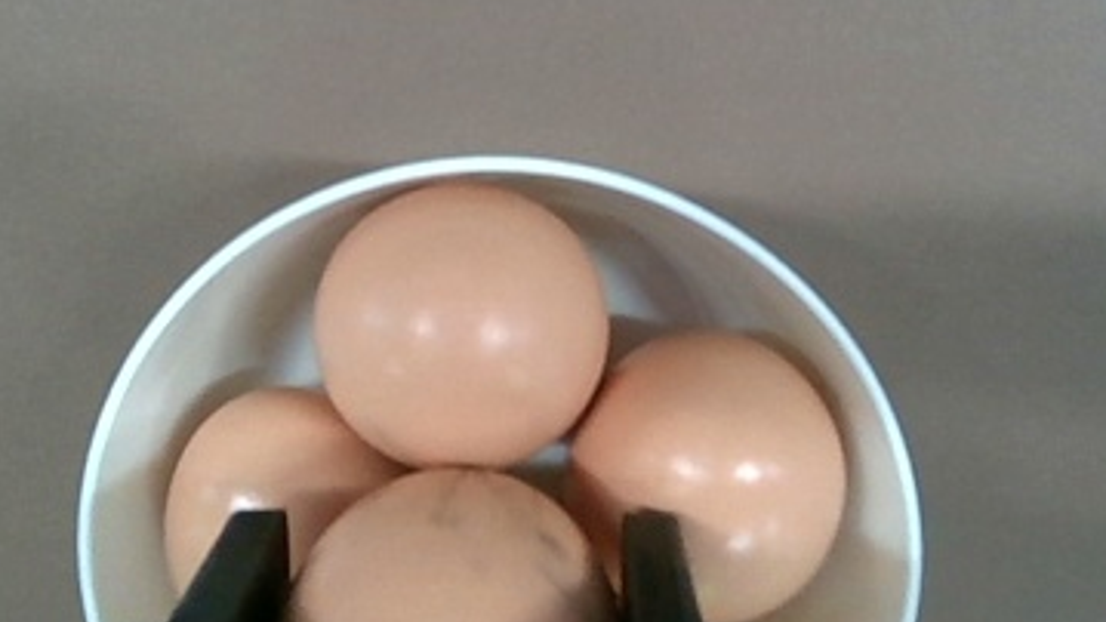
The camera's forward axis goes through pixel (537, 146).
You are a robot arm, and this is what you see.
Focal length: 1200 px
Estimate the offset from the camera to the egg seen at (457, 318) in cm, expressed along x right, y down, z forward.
(-1.0, 2.2, 15.2)
